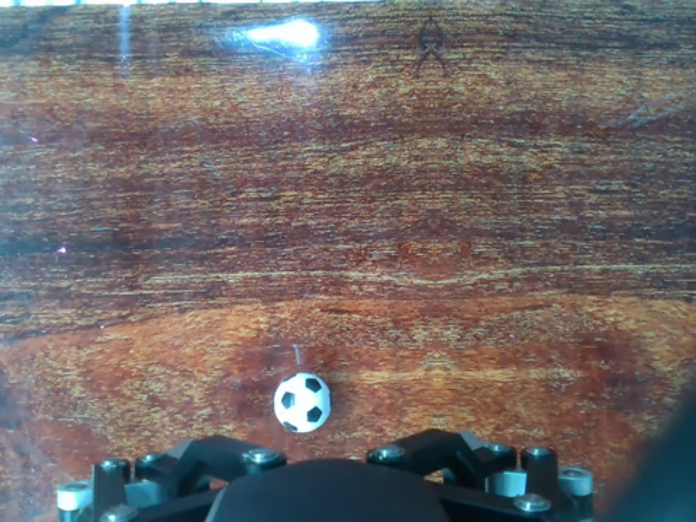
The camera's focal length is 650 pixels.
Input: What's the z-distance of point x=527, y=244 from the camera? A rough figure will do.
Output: 43 cm
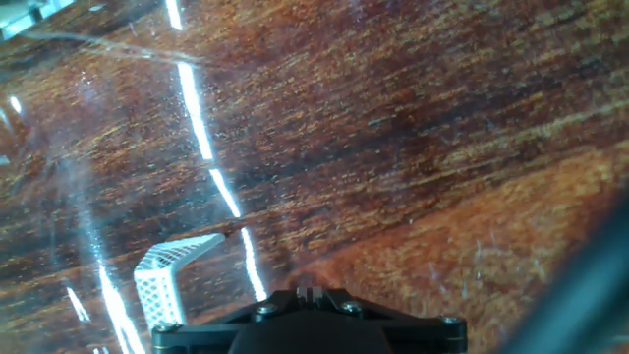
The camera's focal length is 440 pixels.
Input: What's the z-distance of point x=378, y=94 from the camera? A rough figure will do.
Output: 26 cm
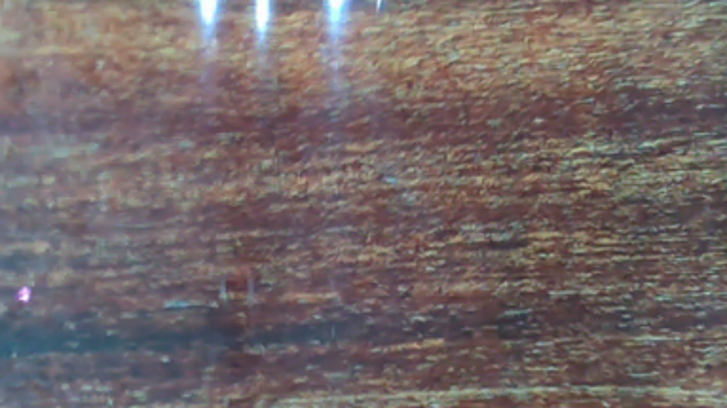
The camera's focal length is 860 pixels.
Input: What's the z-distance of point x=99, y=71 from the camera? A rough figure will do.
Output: 29 cm
